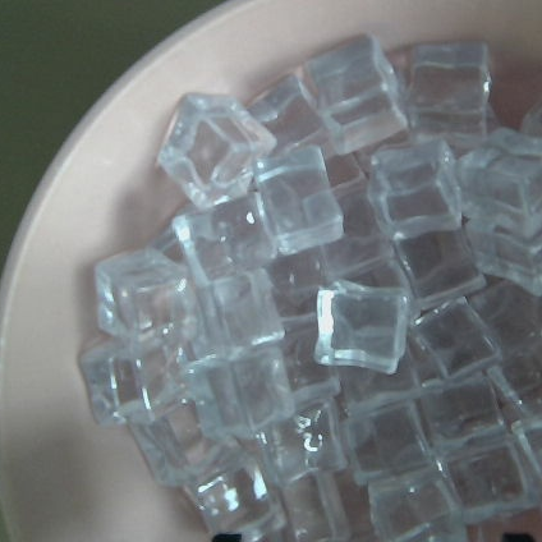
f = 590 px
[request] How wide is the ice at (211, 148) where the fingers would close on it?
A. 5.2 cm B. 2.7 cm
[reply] B
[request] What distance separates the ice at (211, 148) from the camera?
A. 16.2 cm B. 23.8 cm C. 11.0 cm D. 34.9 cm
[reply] A
